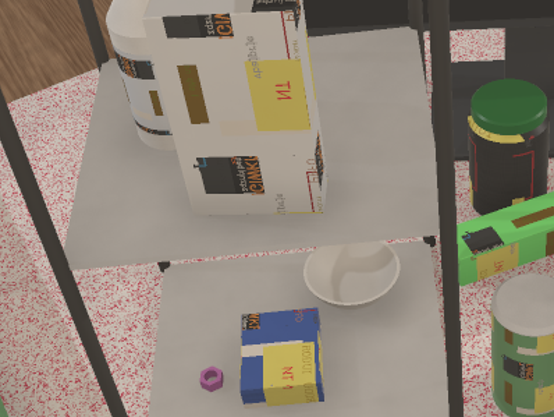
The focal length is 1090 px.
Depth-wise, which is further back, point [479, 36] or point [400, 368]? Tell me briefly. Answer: Farther: point [479, 36]
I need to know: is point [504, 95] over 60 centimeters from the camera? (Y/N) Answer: Y
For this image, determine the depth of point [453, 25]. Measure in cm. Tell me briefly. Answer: Somewhere near 114.9 centimeters.
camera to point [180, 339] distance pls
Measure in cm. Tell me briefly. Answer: 103.8 centimeters from the camera.
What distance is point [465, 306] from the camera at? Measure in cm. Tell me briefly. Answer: The depth is 102.5 centimeters.
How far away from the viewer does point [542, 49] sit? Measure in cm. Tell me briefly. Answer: Estimated at 116.8 centimeters.
